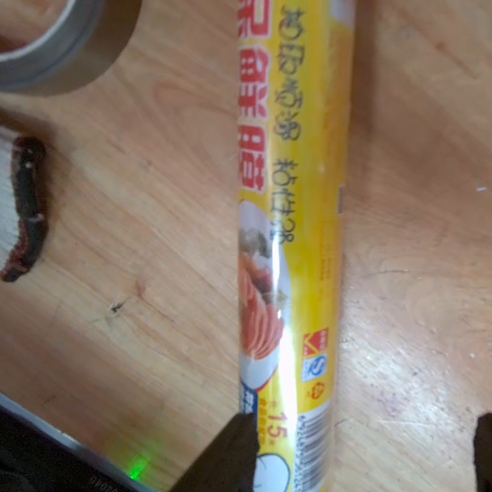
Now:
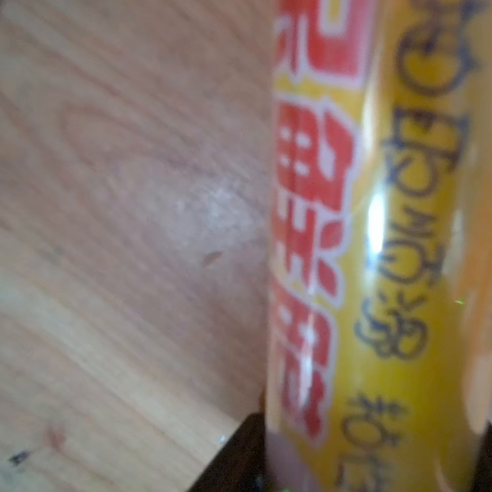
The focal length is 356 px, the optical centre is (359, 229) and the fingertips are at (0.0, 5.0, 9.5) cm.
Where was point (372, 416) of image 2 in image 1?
[283, 169]
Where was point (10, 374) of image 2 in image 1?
[117, 244]
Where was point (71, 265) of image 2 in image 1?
[155, 171]
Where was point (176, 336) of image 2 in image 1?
[211, 210]
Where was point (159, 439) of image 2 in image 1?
[201, 284]
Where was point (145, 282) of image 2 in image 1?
[194, 177]
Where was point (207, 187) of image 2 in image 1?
[224, 118]
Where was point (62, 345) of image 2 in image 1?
[147, 222]
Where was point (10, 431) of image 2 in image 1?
[113, 287]
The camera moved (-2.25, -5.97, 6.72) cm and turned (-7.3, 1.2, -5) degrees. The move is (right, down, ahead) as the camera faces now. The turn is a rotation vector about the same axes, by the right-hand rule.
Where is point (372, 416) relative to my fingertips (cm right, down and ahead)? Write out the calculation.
In image 1: (283, 169)
Lens distortion: small
Without the rotation = (283, 169) rotated by (7.3, -1.2, 5) degrees = (280, 114)
Shift in y = 114 - 416 = -302 px
Pixels from centre = 114 - 229 = -115 px
Depth = (focal length * move down - pixels from centre * move ahead) / shift = (356 * (-5.97) - (-115) * 6.72) / (-302) = (-2125.32 - (-772.8)) / (-302) = -1352.52 / (-302) = 4.5 cm
Right of the camera ≈ 0.2 cm
Down from the camera ≈ 2.2 cm
From the fingertips = (right, down, depth) - fingertips = (0.2, 2.2, 4.5) - (0.0, 5.0, 9.5) = (0.2, -2.8, -5.0) cm
Between the fingers? no
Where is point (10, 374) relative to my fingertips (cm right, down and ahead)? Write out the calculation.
In image 1: (117, 244)
Lens distortion: small
Without the rotation = (117, 244) rotated by (7.3, -1.2, 5) degrees = (106, 177)
Shift in y = 177 - 374 = -197 px
Pixels from centre = 177 - 229 = -52 px
Depth = (focal length * move down - pixels from centre * move ahead) / shift = (356 * (-5.97) - (-52) * 6.72) / (-197) = (-2125.32 - (-349.44)) / (-197) = -1775.88 / (-197) = 9.0 cm
Right of the camera ≈ -8.9 cm
Down from the camera ≈ 3.5 cm
From the fingertips = (right, down, depth) - fingertips = (-8.9, 3.5, 9.0) - (0.0, 5.0, 9.5) = (-8.9, -1.5, -0.5) cm
Between the fingers? no
